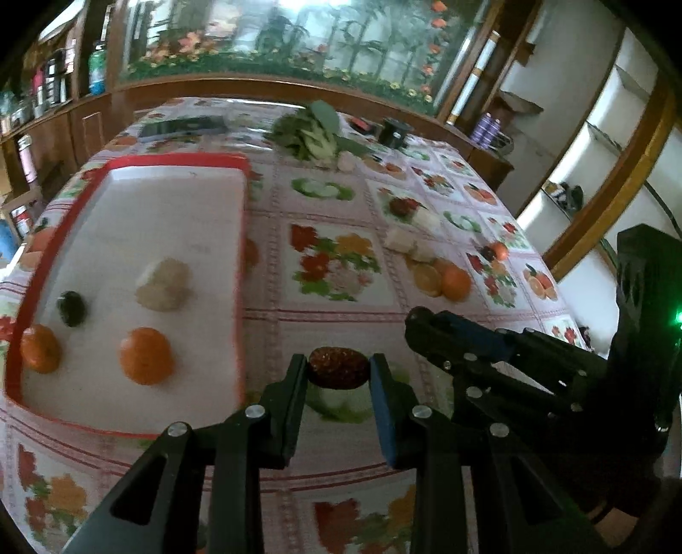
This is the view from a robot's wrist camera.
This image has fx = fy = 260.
Let me know the depth of the spot at (536,291). [cm] Digits only.
Answer: 33.6
Depth reading at the red tray at (239,273), in cm? Digits only.
Answer: 17.2
Distance of the reddish-brown date at (339,367) relative to the red tray at (239,273), in cm? Digits only.
Answer: 10.4
need distance the spot at (534,206) to the pale chunk at (163,283)
[cm] Digits only.
Answer: 156.4
Compare the spot at (521,208) with the pale chunk at (163,283): which one is closer to the camera?
Answer: pale chunk at (163,283)
